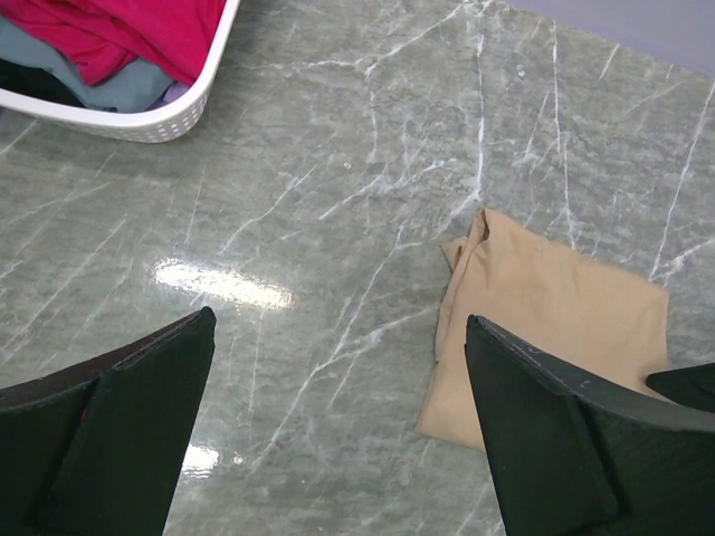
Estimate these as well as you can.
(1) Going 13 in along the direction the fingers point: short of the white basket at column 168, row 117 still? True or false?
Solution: False.
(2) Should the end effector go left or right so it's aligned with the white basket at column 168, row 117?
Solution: Left.
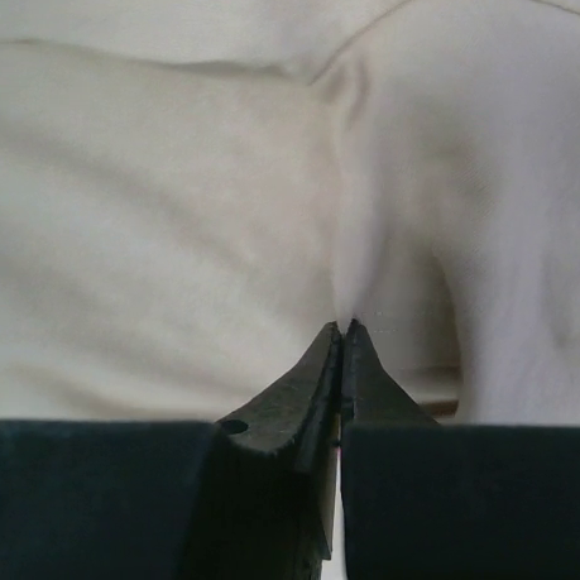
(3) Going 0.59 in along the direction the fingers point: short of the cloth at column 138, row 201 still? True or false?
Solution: True.
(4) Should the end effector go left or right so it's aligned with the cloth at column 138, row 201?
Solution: Left.
